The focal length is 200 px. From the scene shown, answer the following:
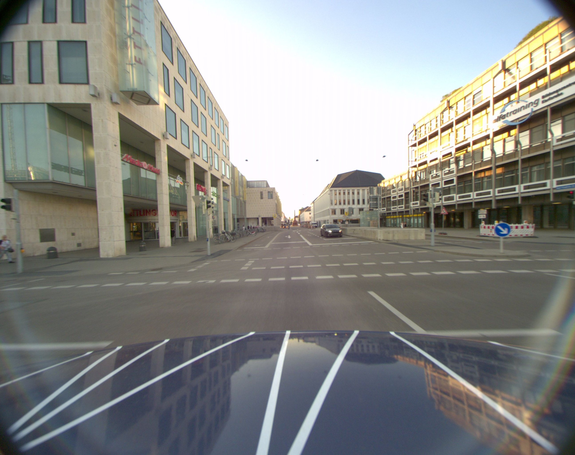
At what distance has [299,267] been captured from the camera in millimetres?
8151

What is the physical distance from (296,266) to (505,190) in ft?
101

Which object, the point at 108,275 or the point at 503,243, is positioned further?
the point at 503,243

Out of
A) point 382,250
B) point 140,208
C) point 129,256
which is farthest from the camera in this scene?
point 140,208

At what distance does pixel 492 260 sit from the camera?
8.06 metres

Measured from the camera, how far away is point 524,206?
24794 millimetres

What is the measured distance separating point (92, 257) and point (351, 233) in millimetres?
22876

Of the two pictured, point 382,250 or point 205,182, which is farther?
point 205,182

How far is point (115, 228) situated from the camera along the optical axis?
12.4 metres

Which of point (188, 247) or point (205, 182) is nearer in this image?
point (188, 247)

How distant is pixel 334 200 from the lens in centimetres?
6756

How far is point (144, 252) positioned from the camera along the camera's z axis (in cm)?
1517

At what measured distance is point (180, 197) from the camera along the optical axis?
26.2 meters

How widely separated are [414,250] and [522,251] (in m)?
5.28

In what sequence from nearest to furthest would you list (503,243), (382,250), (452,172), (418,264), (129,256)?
(418,264)
(382,250)
(129,256)
(503,243)
(452,172)

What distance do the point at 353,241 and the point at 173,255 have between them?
43.9ft

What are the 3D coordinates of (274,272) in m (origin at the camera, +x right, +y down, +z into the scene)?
(-0.51, 1.59, 7.49)

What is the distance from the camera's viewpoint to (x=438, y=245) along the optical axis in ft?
42.6

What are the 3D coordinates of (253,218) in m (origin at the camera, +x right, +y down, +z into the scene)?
(-12.26, -4.04, 70.96)

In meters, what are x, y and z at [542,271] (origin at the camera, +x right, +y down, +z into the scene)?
(7.87, 1.28, 6.27)

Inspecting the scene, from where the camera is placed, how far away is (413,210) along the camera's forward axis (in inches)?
1626

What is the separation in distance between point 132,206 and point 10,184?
1139cm

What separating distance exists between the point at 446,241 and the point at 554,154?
54.0 ft
